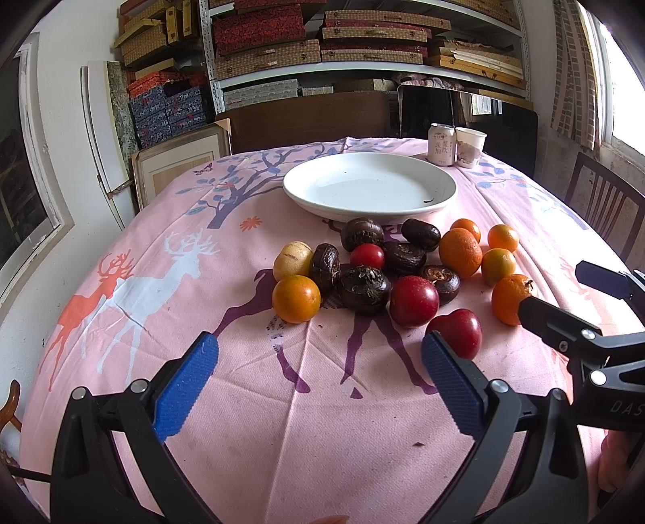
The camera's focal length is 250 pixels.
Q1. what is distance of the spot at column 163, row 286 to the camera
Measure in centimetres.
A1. About 24.2cm

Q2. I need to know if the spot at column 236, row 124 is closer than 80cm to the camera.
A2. No

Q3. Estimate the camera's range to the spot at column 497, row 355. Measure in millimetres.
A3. About 142mm

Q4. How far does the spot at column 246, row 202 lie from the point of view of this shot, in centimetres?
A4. About 38.2cm

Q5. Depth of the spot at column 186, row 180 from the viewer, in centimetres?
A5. About 54.4cm

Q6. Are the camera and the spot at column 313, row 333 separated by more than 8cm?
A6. Yes

